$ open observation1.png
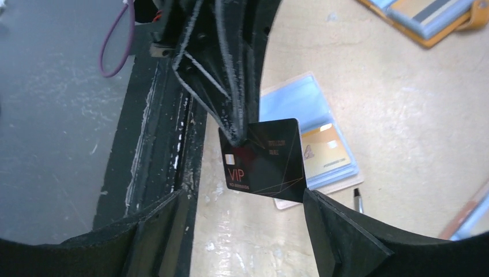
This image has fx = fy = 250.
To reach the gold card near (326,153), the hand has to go right.
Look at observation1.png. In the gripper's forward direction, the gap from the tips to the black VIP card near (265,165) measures 2.6 cm.
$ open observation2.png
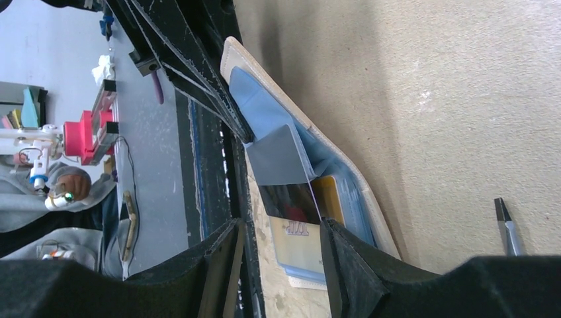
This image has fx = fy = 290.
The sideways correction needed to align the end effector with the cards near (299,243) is 1.1 cm to the right.
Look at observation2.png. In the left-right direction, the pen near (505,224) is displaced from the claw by 8.8 cm to the right.
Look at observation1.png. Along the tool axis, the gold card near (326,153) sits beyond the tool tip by 10.4 cm.
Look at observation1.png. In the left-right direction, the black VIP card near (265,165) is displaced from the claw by 1.3 cm to the right.
